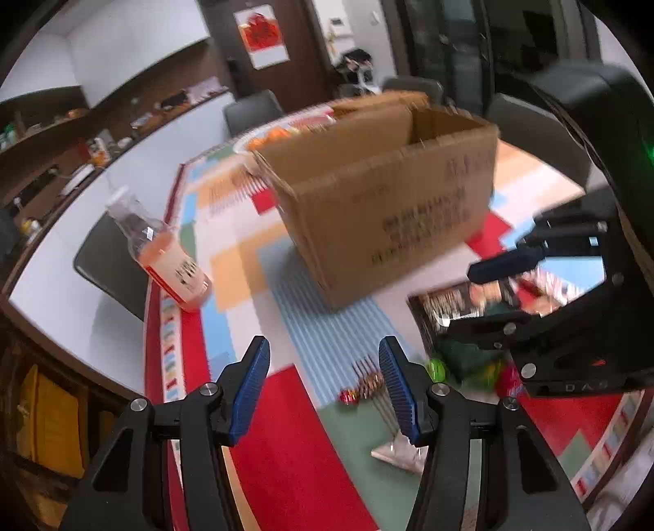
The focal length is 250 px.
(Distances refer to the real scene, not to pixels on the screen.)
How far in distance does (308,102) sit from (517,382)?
266.9 centimetres

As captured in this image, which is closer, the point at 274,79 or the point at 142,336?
the point at 142,336

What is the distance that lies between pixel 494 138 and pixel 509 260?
14.9 cm

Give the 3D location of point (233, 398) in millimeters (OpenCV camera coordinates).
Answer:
(-31, 41, 75)

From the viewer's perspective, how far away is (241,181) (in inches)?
22.55

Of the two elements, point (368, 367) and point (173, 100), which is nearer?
point (368, 367)

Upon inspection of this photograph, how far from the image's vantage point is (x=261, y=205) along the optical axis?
18.22 inches

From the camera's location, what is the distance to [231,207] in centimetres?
49.2

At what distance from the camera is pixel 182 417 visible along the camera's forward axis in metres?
0.060

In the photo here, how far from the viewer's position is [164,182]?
62.29 inches

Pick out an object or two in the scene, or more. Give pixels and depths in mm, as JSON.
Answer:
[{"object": "patchwork-cloth tabletop", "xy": [245, 253], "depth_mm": 378}, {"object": "red-and-gold wrapped sweet", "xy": [360, 390], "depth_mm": 201}]

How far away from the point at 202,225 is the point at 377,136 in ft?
1.257

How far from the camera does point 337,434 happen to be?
190mm

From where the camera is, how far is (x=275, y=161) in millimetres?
270

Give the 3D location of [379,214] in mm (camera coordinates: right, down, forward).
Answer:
(45, -52, 196)

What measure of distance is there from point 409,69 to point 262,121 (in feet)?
4.045

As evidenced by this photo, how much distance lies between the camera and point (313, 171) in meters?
0.297

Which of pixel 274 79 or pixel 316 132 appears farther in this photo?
pixel 274 79
